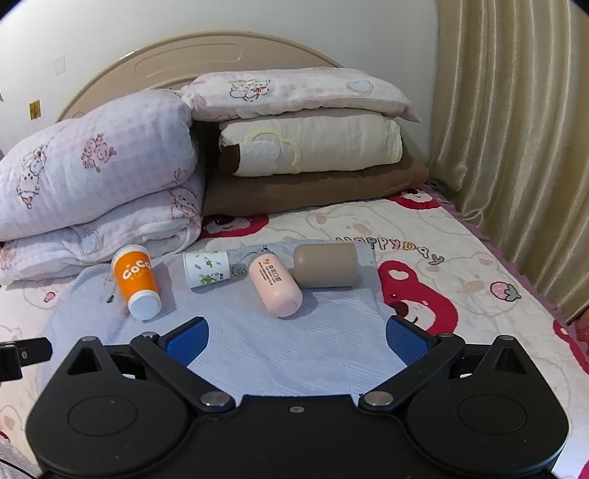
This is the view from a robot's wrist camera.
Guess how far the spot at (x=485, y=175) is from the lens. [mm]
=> 911mm.
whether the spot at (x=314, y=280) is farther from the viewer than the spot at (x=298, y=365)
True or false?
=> True.
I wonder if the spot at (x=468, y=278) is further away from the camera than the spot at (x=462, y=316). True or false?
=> True.
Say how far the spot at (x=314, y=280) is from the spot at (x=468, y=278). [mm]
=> 358mm.
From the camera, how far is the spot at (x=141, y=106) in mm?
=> 463mm.
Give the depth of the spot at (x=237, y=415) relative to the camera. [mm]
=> 50mm.
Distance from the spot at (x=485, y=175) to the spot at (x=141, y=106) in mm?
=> 1184mm.
